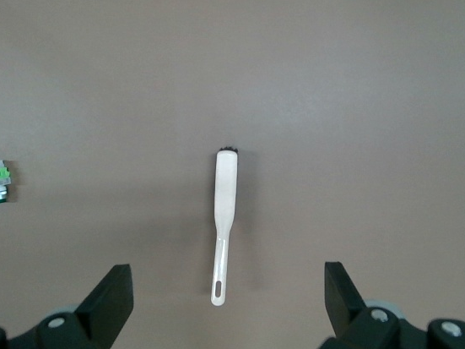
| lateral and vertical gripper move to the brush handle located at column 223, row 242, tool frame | 3.4 centimetres left, 16.0 centimetres down |
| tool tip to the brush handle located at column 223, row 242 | 44.7 centimetres |
